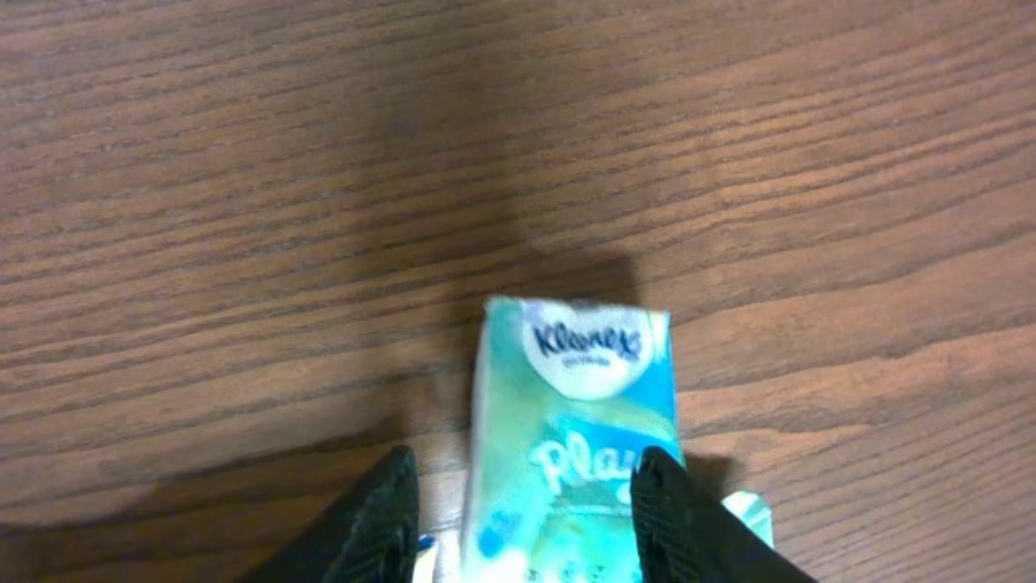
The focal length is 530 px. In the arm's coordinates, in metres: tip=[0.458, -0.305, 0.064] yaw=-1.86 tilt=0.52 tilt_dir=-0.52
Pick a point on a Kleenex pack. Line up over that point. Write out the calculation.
Kleenex pack: at (573, 371)
Where the gripper would land: (502, 444)
Error right in the image ~ 0.017 m
Error up in the image ~ 0.017 m
Image right, in the arm's axes = (cos(yaw), sin(yaw)) = (cos(-1.86), sin(-1.86)) = (-0.285, -0.958)
Image up, in the arm's axes = (-sin(yaw), cos(yaw)) = (0.958, -0.285)
Move = error right * image right + error up * image up = 0.017 * (-0.285, -0.958) + 0.017 * (0.958, -0.285) = (0.011, -0.021) m
New position = tip + move = (0.458, -0.305) + (0.011, -0.021) = (0.469, -0.326) m
Distance to move = sqrt(0.011**2 + (-0.021)**2) = 0.024 m
Lined up to begin with (within 0.02 m)? 0.024 >= 0.02, so no
